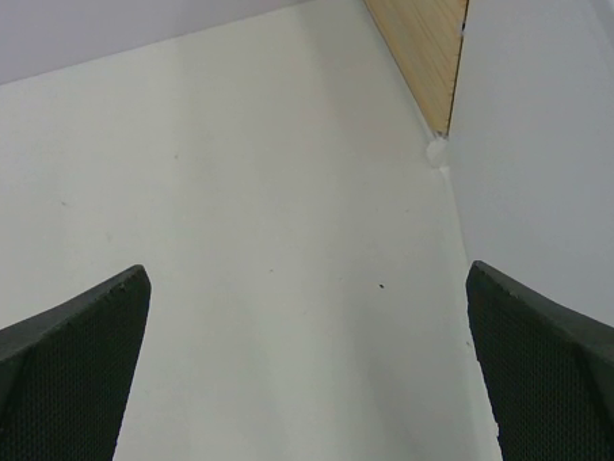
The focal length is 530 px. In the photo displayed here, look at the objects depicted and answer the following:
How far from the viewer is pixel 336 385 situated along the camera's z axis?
0.444 meters

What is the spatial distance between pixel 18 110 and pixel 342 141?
1.348 feet

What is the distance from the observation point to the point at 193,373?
464 mm

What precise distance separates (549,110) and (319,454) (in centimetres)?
30.2

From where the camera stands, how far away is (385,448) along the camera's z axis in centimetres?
41.6

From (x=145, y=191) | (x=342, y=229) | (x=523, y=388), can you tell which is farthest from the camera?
(x=145, y=191)

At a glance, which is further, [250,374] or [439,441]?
[250,374]

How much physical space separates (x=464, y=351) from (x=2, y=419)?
41.1 centimetres

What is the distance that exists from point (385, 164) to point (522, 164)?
0.724 feet

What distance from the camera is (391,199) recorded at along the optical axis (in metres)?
0.527

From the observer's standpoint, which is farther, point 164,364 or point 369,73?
point 369,73

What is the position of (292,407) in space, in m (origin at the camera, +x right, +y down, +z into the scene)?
(-0.012, 0.144, 0.440)

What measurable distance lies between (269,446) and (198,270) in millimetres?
175

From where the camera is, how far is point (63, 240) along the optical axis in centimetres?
54.9

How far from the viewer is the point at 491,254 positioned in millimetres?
427

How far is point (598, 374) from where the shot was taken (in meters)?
0.081

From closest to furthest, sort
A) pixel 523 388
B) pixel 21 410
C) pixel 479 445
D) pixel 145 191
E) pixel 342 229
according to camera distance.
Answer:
pixel 21 410 < pixel 523 388 < pixel 479 445 < pixel 342 229 < pixel 145 191

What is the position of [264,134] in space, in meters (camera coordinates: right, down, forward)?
(-0.047, -0.107, 0.589)

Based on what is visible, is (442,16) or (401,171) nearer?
(442,16)

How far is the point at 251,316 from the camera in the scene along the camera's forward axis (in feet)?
1.587

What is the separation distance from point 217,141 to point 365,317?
261 millimetres

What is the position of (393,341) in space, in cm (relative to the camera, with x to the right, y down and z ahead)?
(7.4, 9.4, 45.7)

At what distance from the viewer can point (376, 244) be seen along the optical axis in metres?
0.505
